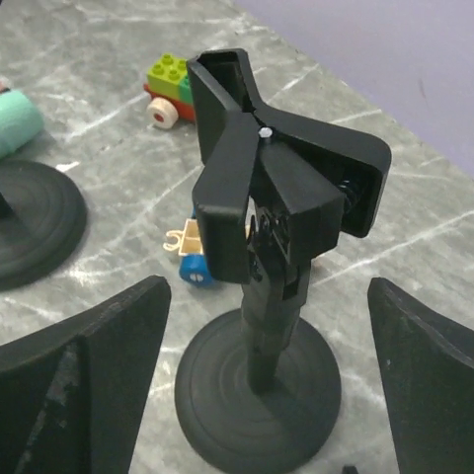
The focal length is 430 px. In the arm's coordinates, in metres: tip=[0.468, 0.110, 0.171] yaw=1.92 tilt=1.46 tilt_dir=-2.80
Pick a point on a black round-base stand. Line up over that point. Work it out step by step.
Black round-base stand: pixel (255, 434)
Where the gripper would land: (265, 288)
Offset right in the picture ≈ 0.002 m
Offset up in the picture ≈ -0.024 m
Picture right, in the arm's axes = (cos(yaw), sin(yaw)) = (cos(1.92), sin(1.92)) = (-0.342, 0.940)
Picture up, in the arm's axes = (-sin(yaw), cos(yaw)) = (-0.940, -0.342)
Move = offset right · picture right + offset up · picture up = 0.002 · (-0.342, 0.940) + (-0.024) · (-0.940, -0.342) = (0.022, 0.010) m
Goal = tip + move = (0.468, 0.110) + (0.022, 0.010) = (0.490, 0.120) m
Length of the move = √(0.022² + 0.010²) = 0.024 m
Lined up before the move (within 0.02 m)? 0.024 ≥ 0.02, so no
